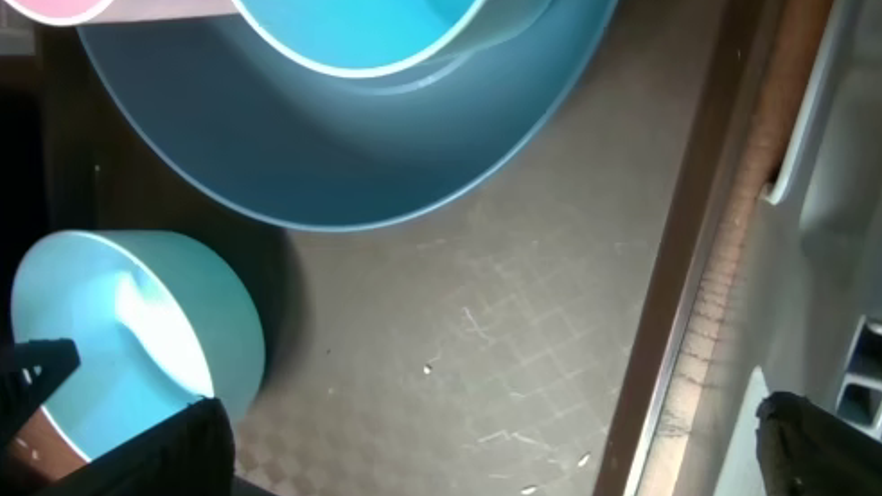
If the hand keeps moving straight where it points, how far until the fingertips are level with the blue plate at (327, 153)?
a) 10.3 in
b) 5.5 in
b) 5.5 in
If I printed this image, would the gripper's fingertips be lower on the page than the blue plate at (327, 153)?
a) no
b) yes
b) yes
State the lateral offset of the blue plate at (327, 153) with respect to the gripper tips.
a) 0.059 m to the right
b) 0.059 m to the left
b) 0.059 m to the left
